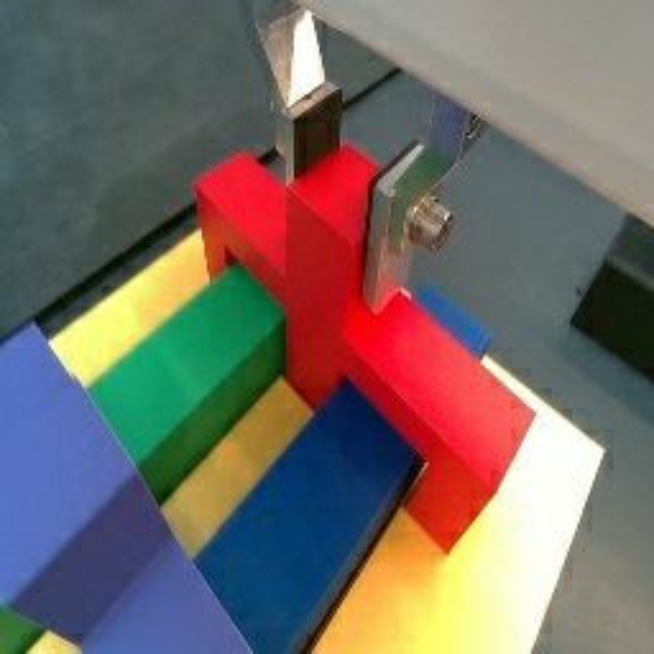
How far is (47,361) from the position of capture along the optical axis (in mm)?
147

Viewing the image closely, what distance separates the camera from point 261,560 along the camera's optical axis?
5.07 inches

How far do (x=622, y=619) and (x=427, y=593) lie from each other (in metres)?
0.12

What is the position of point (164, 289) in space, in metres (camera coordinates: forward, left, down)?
(0.224, 0.087, -0.017)

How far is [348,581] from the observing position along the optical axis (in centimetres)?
16.1

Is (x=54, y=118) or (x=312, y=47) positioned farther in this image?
(x=54, y=118)

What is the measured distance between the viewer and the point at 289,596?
123 millimetres

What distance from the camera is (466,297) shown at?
0.996 feet

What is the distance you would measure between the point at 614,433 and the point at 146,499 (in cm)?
27.2

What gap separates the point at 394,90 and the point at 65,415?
0.46 meters

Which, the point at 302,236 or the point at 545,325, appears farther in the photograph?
the point at 545,325

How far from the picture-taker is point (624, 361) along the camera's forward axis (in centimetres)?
27.4

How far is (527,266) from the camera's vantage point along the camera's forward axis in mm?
323

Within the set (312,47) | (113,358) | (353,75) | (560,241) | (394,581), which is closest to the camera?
(312,47)

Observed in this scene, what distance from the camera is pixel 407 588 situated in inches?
5.96

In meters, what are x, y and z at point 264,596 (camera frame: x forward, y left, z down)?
(0.123, 0.017, 0.062)

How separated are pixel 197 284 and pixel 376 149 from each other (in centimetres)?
24.8

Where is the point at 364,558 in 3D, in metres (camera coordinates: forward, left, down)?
(0.163, -0.018, 0.070)

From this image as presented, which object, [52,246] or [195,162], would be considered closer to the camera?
[52,246]

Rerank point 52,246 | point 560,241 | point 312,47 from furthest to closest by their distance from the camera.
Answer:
point 560,241
point 52,246
point 312,47

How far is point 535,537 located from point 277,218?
147 millimetres

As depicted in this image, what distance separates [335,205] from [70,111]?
0.26 m

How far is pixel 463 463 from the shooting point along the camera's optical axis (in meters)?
0.12
